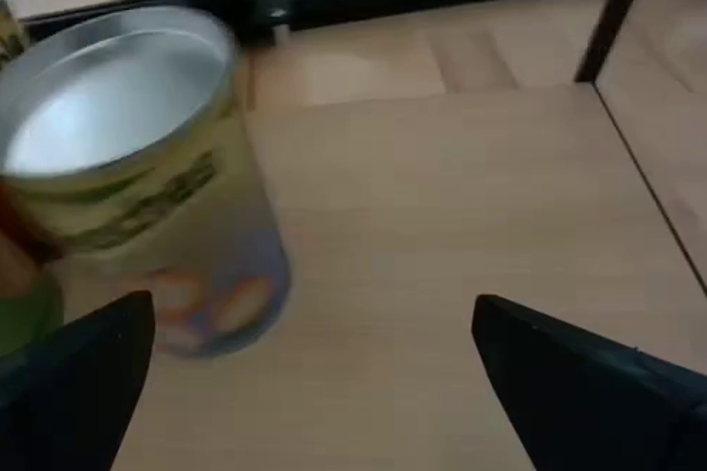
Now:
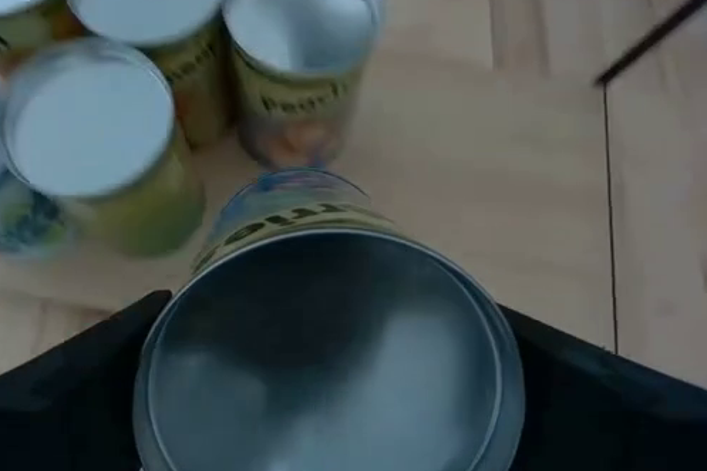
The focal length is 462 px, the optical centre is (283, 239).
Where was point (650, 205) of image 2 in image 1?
out of view
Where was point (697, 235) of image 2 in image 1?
out of view
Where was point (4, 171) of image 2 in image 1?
out of view
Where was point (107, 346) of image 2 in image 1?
on the gripper
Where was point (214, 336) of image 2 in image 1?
moved
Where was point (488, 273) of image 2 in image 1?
hidden
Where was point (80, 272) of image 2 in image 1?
out of view
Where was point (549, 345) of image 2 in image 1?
on the gripper
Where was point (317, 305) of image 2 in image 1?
moved
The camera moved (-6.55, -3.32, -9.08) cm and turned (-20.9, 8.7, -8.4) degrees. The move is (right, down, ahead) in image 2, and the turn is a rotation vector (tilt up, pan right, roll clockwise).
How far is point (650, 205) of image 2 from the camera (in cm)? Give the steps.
Same point in image 1: out of view, so can't triangulate
Depth by eye ≈ 33.3 cm
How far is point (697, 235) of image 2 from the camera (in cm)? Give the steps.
Same point in image 1: out of view, so can't triangulate
Depth by eye ≈ 32.8 cm
